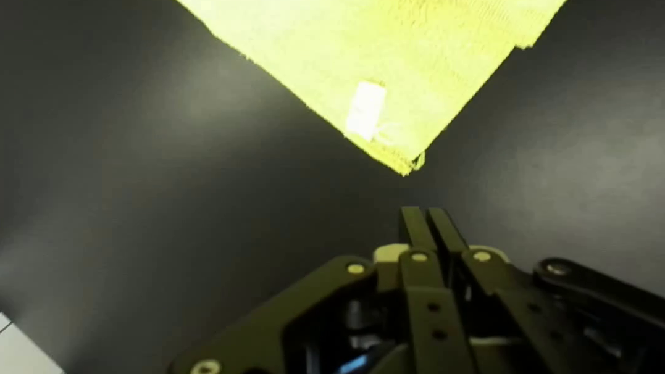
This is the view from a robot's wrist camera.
Q1. Where in the image do you see the towel, and how far from the camera (in m)? It may not be in the frame, in which case answer 'NOT_FOUND'.
A1. column 371, row 44, 0.260 m

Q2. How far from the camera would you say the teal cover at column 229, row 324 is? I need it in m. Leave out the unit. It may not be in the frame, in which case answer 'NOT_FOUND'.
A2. NOT_FOUND

Q3. The point at column 141, row 183 vs the point at column 656, row 130: is the first one farther from the camera?
A3. yes

Q4. The point at column 443, row 313 vs the point at column 279, row 4: is the first one farther from the camera?
A4. no

